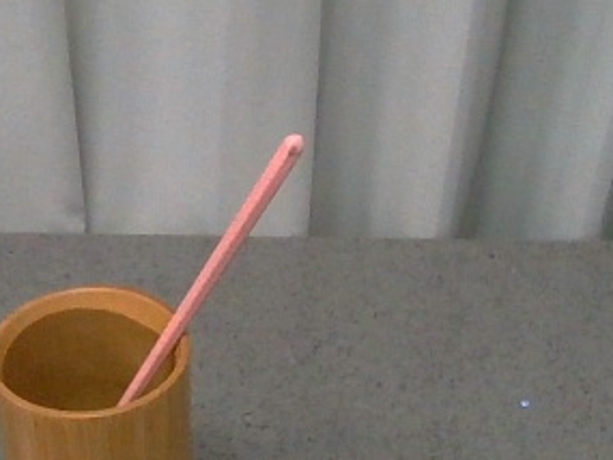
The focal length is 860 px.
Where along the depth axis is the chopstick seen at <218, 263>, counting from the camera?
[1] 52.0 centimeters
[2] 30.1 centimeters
[2] 30.1 centimeters

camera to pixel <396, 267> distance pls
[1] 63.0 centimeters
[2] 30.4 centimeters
[1] 63.0 centimeters

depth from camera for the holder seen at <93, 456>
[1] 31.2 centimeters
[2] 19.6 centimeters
[1] 31.2 centimeters

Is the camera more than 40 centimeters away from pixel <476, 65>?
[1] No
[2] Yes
[2] Yes

